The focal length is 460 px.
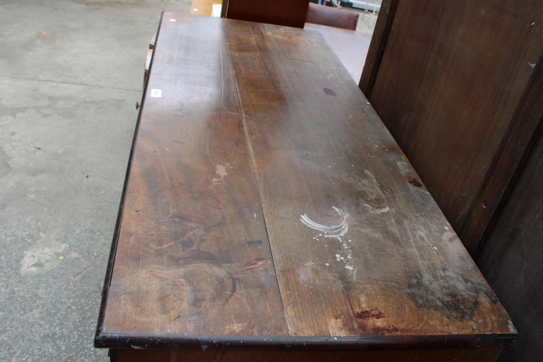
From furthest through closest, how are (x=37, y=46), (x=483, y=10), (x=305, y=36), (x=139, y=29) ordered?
1. (x=139, y=29)
2. (x=37, y=46)
3. (x=305, y=36)
4. (x=483, y=10)

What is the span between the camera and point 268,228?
98 cm

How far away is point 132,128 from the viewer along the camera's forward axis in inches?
113

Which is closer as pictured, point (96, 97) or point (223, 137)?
point (223, 137)

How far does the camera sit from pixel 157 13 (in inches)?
206

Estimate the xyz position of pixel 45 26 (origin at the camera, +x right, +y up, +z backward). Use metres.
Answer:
(-2.08, 1.42, -4.23)

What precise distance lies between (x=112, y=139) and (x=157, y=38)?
1035mm

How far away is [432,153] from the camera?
135 centimetres

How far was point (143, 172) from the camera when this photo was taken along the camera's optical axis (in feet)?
3.56

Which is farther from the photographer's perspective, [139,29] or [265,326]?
[139,29]

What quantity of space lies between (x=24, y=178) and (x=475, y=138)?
2.05 meters

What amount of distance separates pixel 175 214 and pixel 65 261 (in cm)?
110

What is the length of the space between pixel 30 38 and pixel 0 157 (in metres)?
2.01

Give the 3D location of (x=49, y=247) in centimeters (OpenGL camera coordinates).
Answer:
(-91, -27, -190)

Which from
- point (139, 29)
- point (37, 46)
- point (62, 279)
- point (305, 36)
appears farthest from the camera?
point (139, 29)

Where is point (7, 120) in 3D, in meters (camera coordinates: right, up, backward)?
(-1.54, 0.35, -2.69)

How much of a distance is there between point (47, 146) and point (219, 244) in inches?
79.0

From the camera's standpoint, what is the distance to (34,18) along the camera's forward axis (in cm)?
437

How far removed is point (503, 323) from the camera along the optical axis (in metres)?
0.87

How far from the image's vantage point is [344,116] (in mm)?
1528

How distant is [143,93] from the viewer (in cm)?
149

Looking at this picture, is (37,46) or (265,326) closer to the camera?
(265,326)

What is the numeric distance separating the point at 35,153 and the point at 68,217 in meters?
0.61
